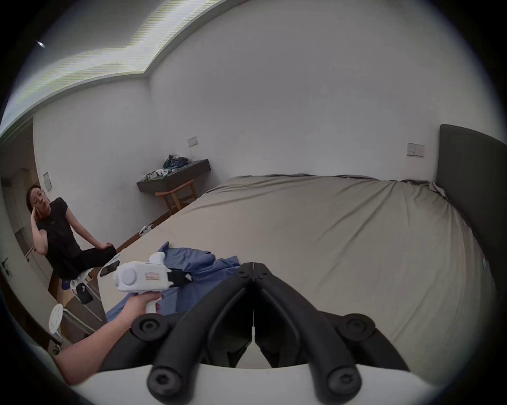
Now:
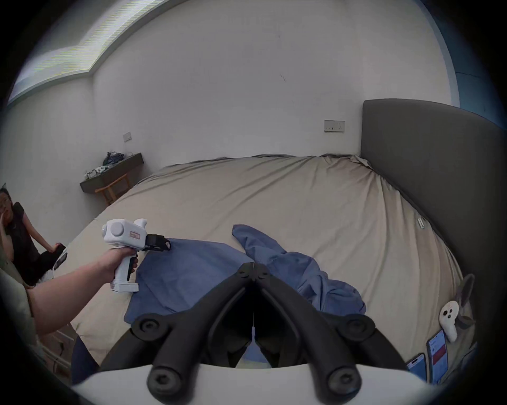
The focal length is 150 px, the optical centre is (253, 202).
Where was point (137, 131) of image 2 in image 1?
[204, 136]
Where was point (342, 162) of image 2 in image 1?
[423, 191]
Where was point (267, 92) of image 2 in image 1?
[354, 107]
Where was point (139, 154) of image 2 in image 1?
[206, 161]
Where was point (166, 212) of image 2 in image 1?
[260, 239]
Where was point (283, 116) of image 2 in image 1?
[369, 136]
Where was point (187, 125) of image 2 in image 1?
[264, 135]
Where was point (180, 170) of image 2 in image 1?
[257, 184]
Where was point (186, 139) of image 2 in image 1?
[263, 151]
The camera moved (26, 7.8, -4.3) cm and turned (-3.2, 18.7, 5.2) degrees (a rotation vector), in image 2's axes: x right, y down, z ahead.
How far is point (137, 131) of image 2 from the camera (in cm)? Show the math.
Same point in image 1: (204, 136)
Lens distortion: too large to triangulate
Estimated depth ≈ 123.8 cm
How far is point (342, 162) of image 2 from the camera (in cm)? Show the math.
Same point in image 1: (423, 191)
Lens distortion: too large to triangulate
Estimated depth ≈ 96.6 cm
